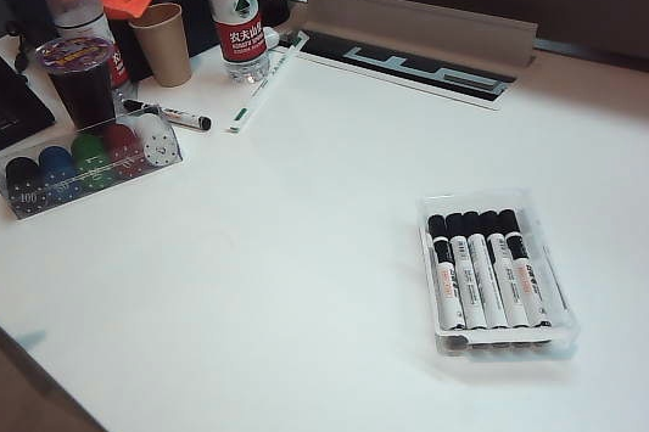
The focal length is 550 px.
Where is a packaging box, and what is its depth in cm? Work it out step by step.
Location: (498, 335)
Edges: (427, 282), (551, 261)
Apparent size = sqrt((551 - 427)^2 + (282 - 261)^2) = 126 px
Real size ≈ 10.1 cm
Distance = focal length * real size / apparent size = 550 * 10.1 / 126 = 44.1 cm
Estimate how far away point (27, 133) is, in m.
0.77
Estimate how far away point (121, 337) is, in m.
0.50
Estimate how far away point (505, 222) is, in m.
0.51
